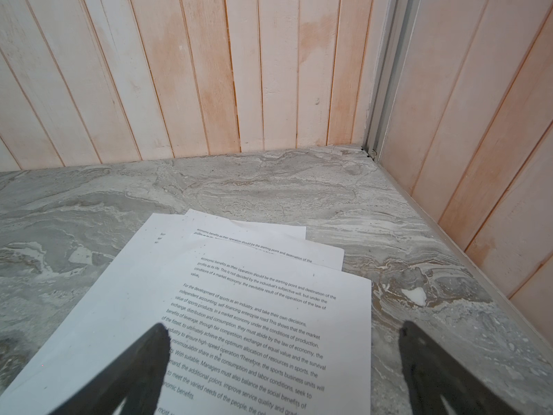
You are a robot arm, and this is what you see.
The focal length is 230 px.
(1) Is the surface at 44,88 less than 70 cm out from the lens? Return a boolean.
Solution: True
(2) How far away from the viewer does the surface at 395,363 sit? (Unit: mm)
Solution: Roughly 180 mm
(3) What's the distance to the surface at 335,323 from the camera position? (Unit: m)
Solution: Roughly 0.203 m
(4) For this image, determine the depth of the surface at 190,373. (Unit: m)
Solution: Roughly 0.180 m
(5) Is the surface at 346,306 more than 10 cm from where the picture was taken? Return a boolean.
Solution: True
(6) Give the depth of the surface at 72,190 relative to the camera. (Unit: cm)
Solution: Roughly 37.2 cm
